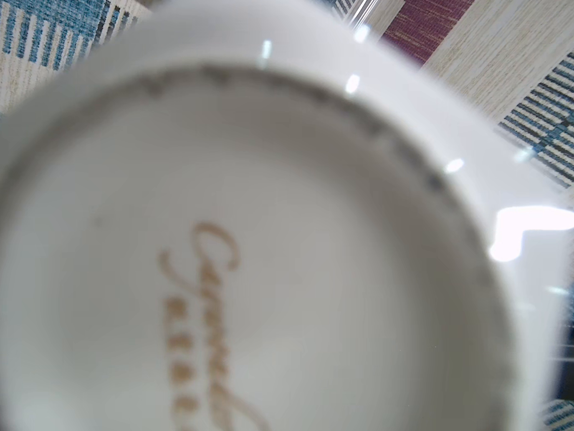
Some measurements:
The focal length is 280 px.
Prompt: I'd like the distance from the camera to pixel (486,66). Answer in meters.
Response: 0.665

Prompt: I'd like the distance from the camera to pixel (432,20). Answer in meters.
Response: 0.711

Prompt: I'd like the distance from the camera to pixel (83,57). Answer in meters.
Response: 0.407

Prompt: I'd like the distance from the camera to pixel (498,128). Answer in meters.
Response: 0.657

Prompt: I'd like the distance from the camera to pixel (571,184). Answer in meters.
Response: 0.610

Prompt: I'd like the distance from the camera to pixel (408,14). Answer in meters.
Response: 0.735

